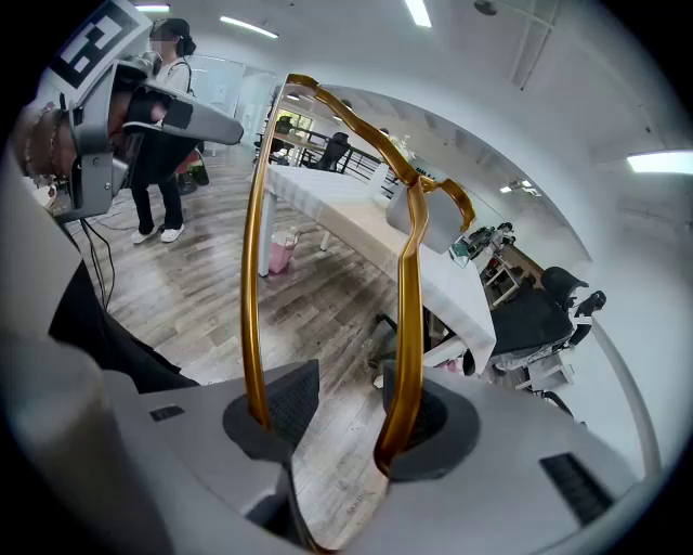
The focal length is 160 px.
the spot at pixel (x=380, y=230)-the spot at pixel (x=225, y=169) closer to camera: the spot at pixel (x=380, y=230)
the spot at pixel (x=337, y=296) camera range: 141.8 centimetres
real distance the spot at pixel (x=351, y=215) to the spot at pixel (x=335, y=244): 141.5 centimetres
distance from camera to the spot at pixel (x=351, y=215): 61.3 centimetres
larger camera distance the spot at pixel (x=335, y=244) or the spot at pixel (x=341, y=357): the spot at pixel (x=335, y=244)
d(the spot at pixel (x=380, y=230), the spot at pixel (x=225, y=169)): 386.8 centimetres
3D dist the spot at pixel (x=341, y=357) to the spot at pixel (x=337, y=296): 53.0 centimetres
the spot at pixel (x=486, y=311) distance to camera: 56.6 centimetres
